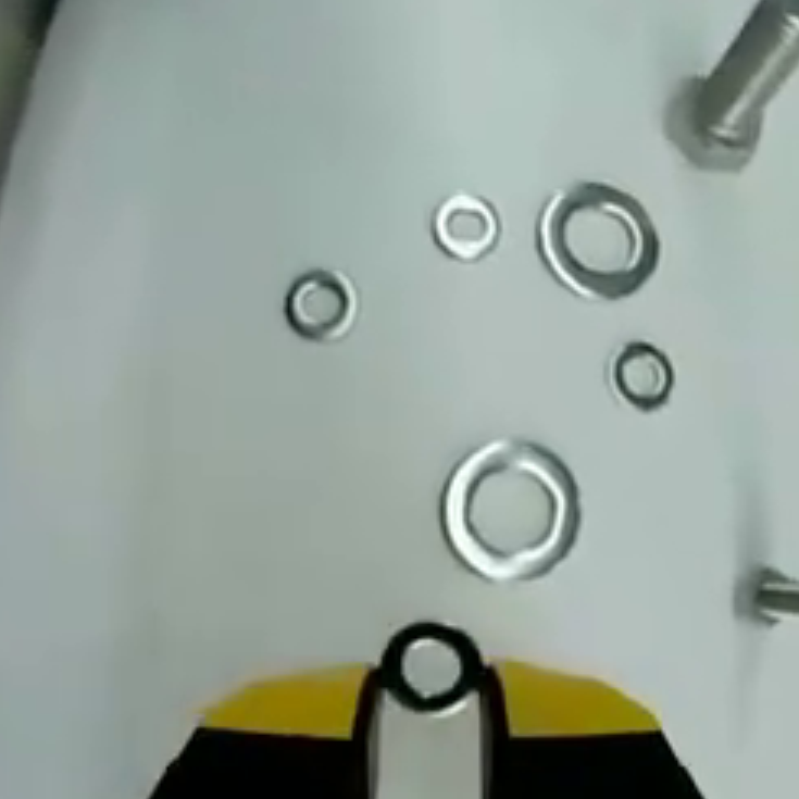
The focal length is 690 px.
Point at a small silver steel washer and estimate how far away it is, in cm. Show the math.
Pixel: (500, 454)
Edge pixels: (497, 443), (524, 577)
Apparent size = √((524 − 497)² + (577 − 443)²) = 137 px
Real size ≈ 3.5 cm
Distance from the camera = focal length × real size ÷ apparent size = 690 × 3.5 ÷ 137 = 17.6 cm
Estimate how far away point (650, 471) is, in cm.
17.6
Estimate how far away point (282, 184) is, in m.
0.20
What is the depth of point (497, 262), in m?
0.19
